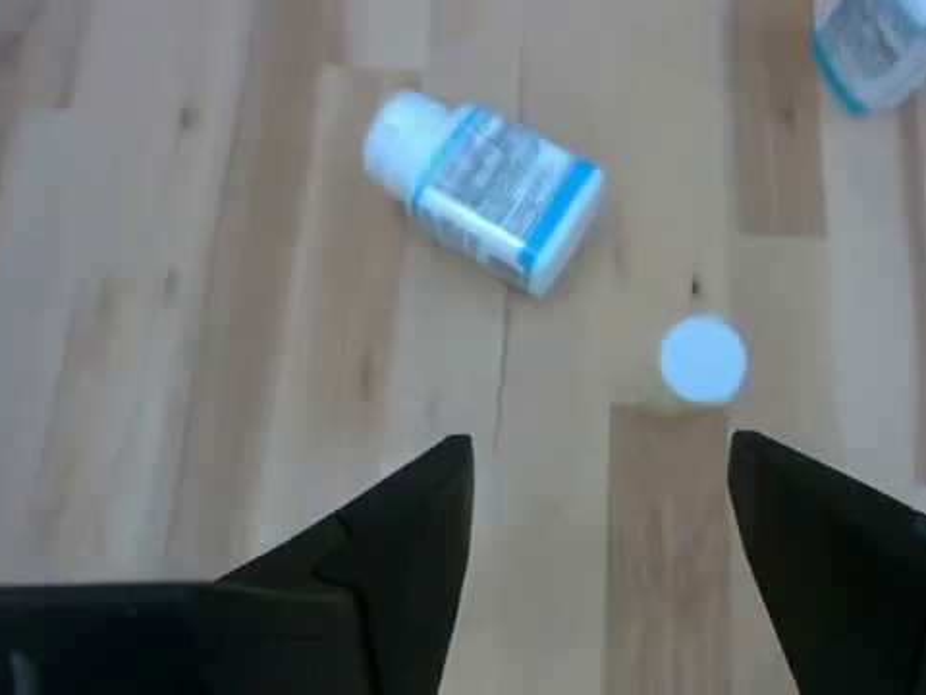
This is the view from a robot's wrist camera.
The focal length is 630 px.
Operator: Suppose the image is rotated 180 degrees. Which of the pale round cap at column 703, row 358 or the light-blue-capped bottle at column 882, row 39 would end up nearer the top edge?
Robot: the pale round cap
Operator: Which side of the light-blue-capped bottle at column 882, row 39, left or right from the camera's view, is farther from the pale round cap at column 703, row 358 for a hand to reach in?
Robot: right
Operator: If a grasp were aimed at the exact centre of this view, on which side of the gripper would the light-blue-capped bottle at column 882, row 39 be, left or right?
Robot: right
